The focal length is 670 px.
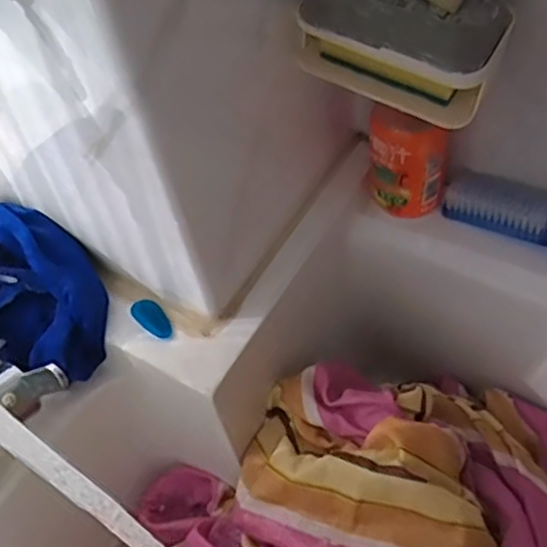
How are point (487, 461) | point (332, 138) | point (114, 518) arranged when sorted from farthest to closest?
point (332, 138) > point (487, 461) > point (114, 518)

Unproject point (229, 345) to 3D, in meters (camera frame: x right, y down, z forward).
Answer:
(-0.031, 0.051, 0.497)

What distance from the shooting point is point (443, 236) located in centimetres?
55.0

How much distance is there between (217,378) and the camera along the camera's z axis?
0.48 metres

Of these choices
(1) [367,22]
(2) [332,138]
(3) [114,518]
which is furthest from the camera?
(2) [332,138]

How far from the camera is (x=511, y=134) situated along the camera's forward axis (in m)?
0.51

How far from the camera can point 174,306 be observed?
0.52 m

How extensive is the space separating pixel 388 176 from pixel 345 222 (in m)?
0.06

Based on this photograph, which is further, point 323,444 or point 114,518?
point 323,444

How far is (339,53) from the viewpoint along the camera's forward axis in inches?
17.32

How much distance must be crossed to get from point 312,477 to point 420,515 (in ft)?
0.25

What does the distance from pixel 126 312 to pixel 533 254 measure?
322mm

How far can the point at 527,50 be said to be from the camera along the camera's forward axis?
0.44 metres

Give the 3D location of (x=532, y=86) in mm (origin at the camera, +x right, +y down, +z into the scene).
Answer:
(190, -136, 464)

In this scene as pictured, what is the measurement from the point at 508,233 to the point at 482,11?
0.20m

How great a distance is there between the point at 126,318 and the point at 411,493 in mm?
238

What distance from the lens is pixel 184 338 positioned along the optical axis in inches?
19.92

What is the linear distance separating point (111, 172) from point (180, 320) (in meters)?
0.14

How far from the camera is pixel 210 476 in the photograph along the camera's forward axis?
0.58 metres

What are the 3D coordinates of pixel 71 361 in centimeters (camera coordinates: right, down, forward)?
(-14.7, 6.3, 51.1)

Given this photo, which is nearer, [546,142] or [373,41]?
[373,41]

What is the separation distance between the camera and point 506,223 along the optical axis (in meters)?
0.53
